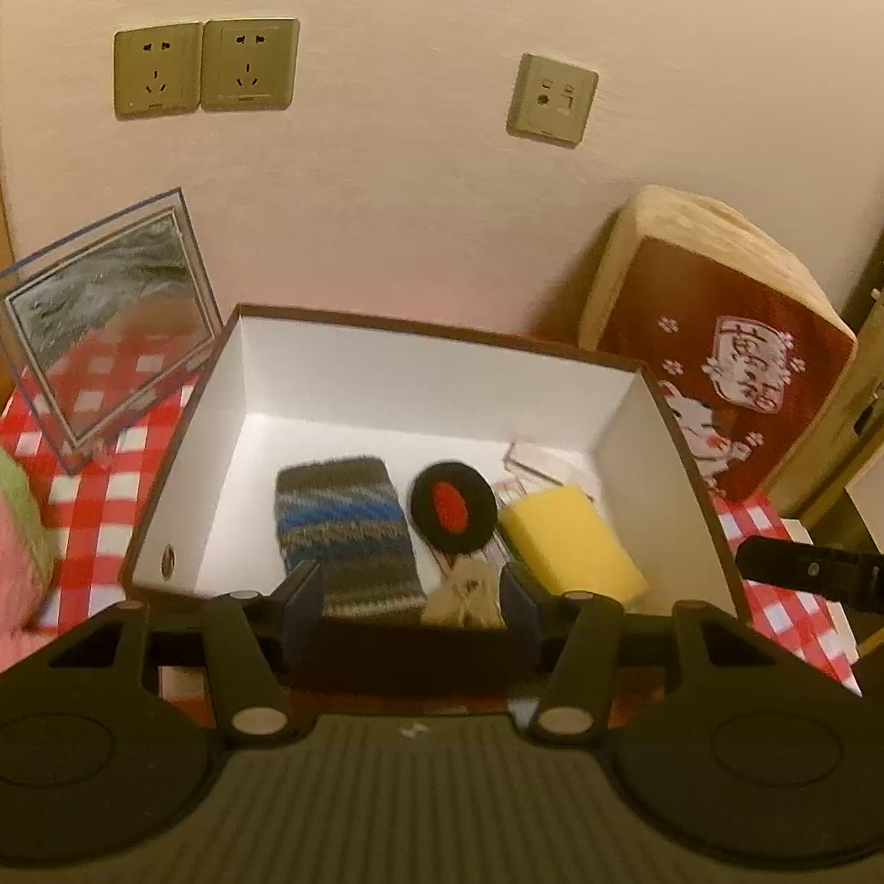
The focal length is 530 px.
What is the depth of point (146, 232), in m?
0.395
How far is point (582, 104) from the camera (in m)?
0.438
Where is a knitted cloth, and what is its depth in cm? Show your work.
Pixel: (337, 513)
Opposite edges: (284, 561), (408, 531)
Span in the image = √((408 - 284)² + (561 - 531)²) = 128 px
Real span ≈ 9.3 cm
Distance from the camera = focal length × real span / span in the image = 530 × 9.3 / 128 = 38.5 cm
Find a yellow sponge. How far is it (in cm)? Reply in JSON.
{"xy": [555, 529], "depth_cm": 38.2}
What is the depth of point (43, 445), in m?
0.393
